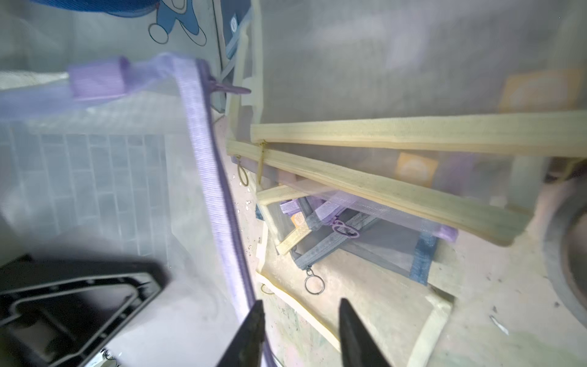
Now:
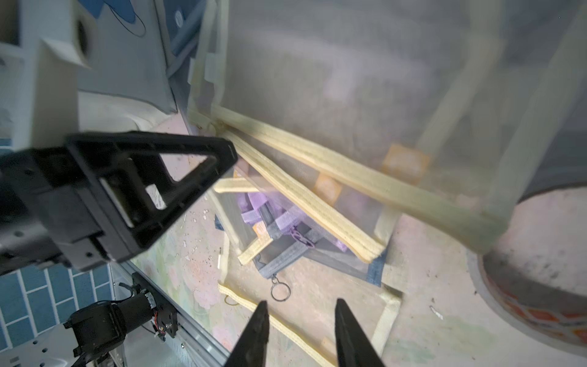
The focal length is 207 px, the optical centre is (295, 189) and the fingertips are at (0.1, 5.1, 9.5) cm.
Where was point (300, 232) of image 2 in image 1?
[342, 220]
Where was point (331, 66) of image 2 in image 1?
[388, 35]
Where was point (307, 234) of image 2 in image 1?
[349, 221]
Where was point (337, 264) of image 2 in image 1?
[377, 259]
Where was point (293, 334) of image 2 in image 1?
[326, 331]
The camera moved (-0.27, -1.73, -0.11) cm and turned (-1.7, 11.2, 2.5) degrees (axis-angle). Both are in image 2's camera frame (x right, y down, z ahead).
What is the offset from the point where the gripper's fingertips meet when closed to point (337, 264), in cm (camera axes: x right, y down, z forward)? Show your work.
Match in image 1: (377, 259)
Lens distortion: small
With the camera's turn undone = (377, 259) rotated by (1.7, -11.2, -2.5) degrees = (335, 246)
Disparity in y = 246 - 264 = -18 px
Pixels from centre = 246 - 189 = 57 px
Depth = (focal length · move down - pixels from centre · move ahead) / disparity = (207 · (-1.73) - 57 · (-0.11)) / (-18) = (-358.11 - (-6.27)) / (-18) = -351.84 / (-18) = 19.5 cm
Right of the camera ≈ 4.0 cm
Down from the camera ≈ 6.6 cm
From the fingertips = (right, down, depth) - fingertips = (4.0, 6.6, 19.5) - (0.1, 5.1, 9.5) = (3.9, 1.5, 10.0) cm
Would closing now pinch that exact spot? no
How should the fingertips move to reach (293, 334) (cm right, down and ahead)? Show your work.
Match in image 1: (326, 331)
Lens distortion: small
With the camera's turn undone = (326, 331) rotated by (1.7, -11.2, -2.5) degrees = (291, 320)
Disparity in y = 320 - 334 = -14 px
Pixels from centre = 320 - 189 = 131 px
Depth = (focal length · move down - pixels from centre · move ahead) / disparity = (207 · (-1.73) - 131 · (-0.11)) / (-14) = (-358.11 - (-14.41)) / (-14) = -343.7 / (-14) = 24.6 cm
Right of the camera ≈ -0.4 cm
Down from the camera ≈ 16.1 cm
From the fingertips = (right, down, depth) - fingertips = (-0.4, 16.1, 24.6) - (0.1, 5.1, 9.5) = (-0.5, 11.0, 15.1) cm
Would closing now pinch that exact spot? no
